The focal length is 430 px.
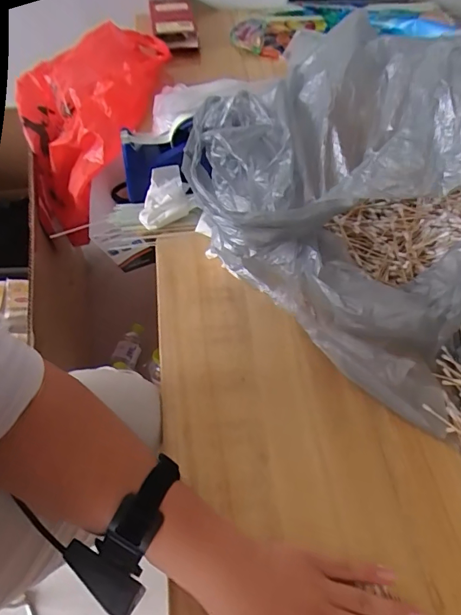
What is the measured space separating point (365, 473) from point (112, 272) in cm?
101.9

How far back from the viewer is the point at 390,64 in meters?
0.52

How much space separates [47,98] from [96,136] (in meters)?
0.18

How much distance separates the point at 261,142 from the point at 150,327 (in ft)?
2.21

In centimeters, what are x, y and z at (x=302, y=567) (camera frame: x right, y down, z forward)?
(6.1, 21.9, 36.3)

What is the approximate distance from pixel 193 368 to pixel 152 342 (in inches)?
22.28

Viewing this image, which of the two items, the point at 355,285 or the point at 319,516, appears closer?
the point at 319,516

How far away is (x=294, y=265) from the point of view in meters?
0.52

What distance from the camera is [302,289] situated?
528 mm

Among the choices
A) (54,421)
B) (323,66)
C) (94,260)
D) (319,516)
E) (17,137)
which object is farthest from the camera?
(94,260)

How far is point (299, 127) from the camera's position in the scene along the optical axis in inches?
21.32

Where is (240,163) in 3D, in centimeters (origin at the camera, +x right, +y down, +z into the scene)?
(1.2, -17.5, 52.5)

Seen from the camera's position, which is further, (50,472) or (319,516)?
(319,516)

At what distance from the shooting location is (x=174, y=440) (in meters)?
0.47

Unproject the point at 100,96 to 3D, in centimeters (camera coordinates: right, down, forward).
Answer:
(-22.5, -36.5, 74.9)

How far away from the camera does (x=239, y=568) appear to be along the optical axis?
349mm

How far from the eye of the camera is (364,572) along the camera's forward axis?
38.4 centimetres

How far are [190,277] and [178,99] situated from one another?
251 millimetres

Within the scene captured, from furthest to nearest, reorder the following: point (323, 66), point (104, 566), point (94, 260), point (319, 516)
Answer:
1. point (94, 260)
2. point (323, 66)
3. point (319, 516)
4. point (104, 566)

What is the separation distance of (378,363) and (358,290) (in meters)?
0.09

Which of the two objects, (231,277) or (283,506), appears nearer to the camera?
(283,506)

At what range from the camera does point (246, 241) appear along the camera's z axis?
0.48 metres

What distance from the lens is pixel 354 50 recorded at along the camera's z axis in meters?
0.57
